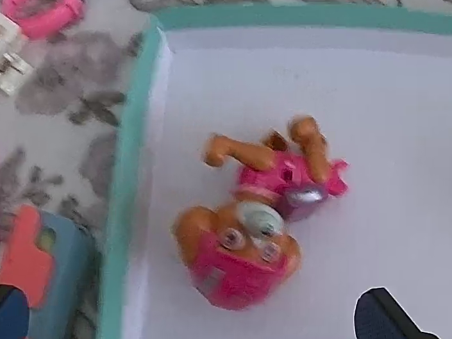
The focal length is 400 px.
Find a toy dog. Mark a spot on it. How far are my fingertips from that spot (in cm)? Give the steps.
Where the fingertips would meet: pixel (191, 281), depth ≈ 12.9 cm
Toy dog: pixel (240, 252), depth ≈ 13.3 cm
Forward = object depth - fingertip depth = 13.3 - 12.9 = 0.4 cm
Right of the fingertips ≈ 1.7 cm
Down from the fingertips ≈ -0.9 cm
Straight-line distance = √(forward² + right² + down²) = √(0.4² + 1.7² + (-0.9)²) = 2.0 cm
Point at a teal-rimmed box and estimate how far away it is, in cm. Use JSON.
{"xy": [240, 15], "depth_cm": 17.8}
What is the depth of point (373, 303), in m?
0.09
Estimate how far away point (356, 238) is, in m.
0.16
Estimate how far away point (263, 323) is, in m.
0.15
